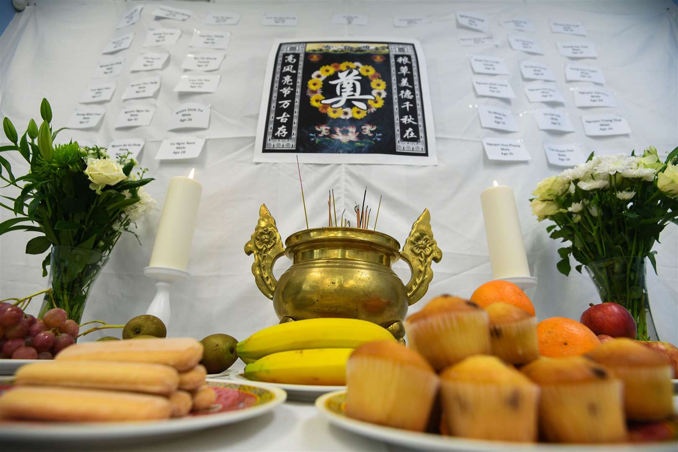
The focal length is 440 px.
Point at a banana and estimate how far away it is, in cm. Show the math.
Location: (311, 336)
Opposite edges: (238, 344), (386, 329)
Size in pixels = √((386 − 238)² + (344 − 329)²) = 149 px
Physical size ≈ 15.9 cm
Distance = focal length × physical size ÷ size in pixels = 440 × 15.9 ÷ 149 = 47.0 cm
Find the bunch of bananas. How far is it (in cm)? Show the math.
Location: (306, 350)
Opposite edges: (245, 362), (390, 335)
Size in pixels = √((390 − 245)² + (362 − 335)²) = 147 px
Physical size ≈ 15.5 cm
Distance = focal length × physical size ÷ size in pixels = 440 × 15.5 ÷ 147 = 46.4 cm
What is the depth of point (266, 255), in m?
0.715
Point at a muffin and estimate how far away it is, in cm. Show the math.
Location: (578, 400)
Opposite edges: (531, 362), (622, 440)
Size in pixels = √((622 − 531)² + (440 − 362)²) = 120 px
Physical size ≈ 6.7 cm
Distance = focal length × physical size ÷ size in pixels = 440 × 6.7 ÷ 120 = 24.6 cm
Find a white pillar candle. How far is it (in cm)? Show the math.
Location: (177, 224)
Opposite edges: (167, 265), (193, 169)
Size in pixels = √((193 − 167)² + (265 − 169)²) = 99 px
Physical size ≈ 17.5 cm
Distance = focal length × physical size ÷ size in pixels = 440 × 17.5 ÷ 99 = 77.8 cm
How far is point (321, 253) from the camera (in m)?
0.632
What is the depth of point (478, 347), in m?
0.285
